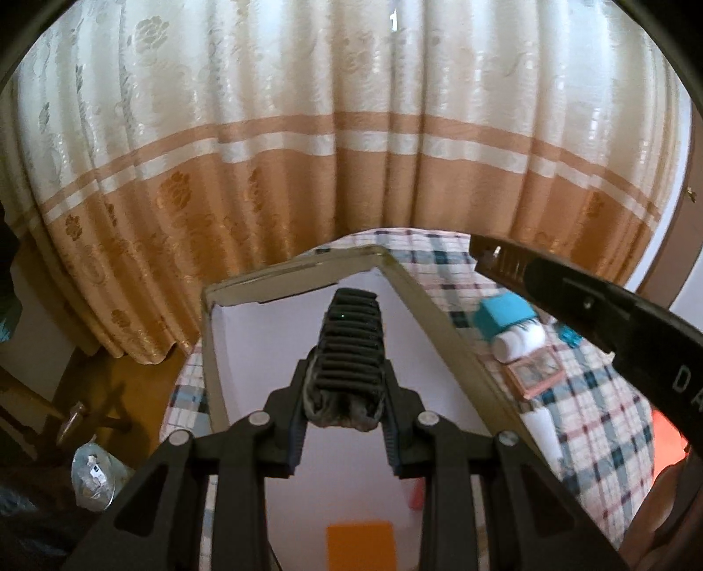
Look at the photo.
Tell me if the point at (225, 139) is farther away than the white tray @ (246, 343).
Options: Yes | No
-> Yes
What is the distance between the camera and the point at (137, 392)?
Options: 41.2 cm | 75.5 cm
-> 75.5 cm
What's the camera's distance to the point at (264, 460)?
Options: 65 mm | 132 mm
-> 65 mm
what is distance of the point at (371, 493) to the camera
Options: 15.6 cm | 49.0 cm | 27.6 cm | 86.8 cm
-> 15.6 cm
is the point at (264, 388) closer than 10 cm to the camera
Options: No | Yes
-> No
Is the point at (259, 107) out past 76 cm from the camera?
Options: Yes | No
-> No
